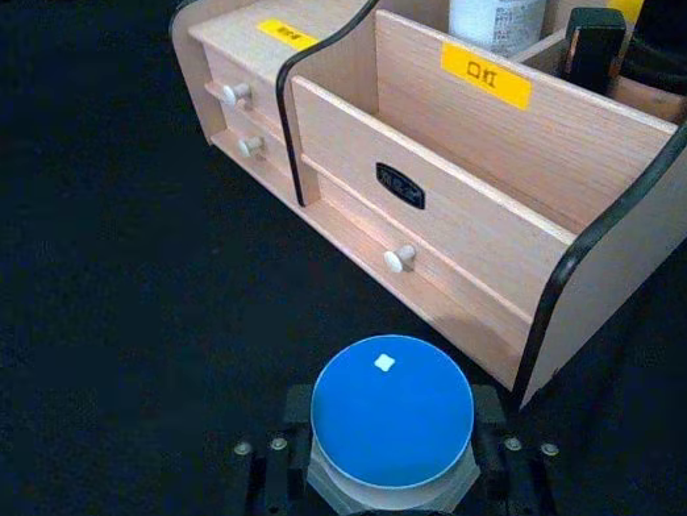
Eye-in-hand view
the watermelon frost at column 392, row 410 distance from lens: 15.2cm
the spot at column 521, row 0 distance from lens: 21.7cm
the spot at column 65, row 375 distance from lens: 26.0cm
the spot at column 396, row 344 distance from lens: 16.2cm
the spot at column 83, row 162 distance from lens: 37.7cm
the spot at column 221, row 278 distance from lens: 29.3cm
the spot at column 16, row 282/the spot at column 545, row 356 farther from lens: the spot at column 16, row 282
